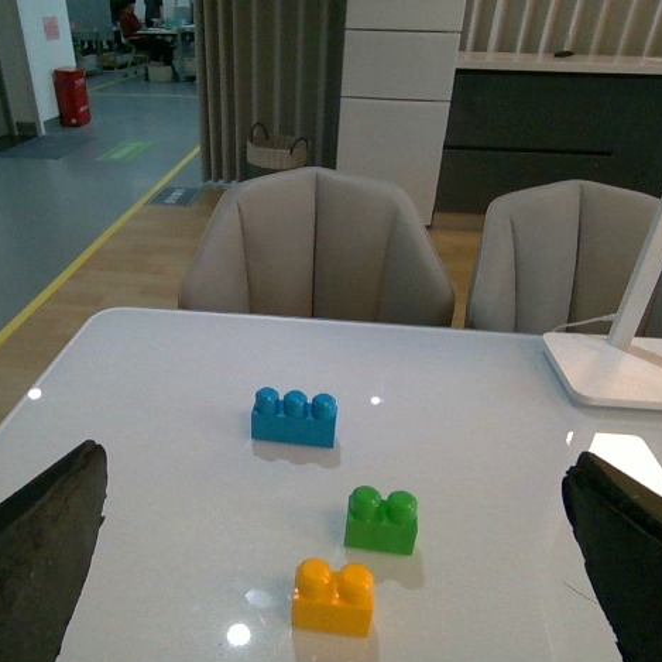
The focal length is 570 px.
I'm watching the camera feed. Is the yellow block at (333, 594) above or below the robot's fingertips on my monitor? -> below
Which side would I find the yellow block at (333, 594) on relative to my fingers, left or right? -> right
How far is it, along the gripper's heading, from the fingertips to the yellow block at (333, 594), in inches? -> 7.8 in
